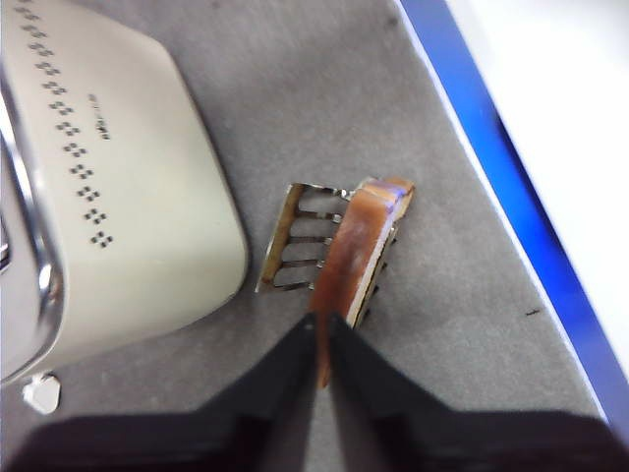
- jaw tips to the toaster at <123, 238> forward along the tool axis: 135 millimetres
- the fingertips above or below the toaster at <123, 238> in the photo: below
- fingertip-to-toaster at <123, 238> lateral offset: 115 millimetres to the left
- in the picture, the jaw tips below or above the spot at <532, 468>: above
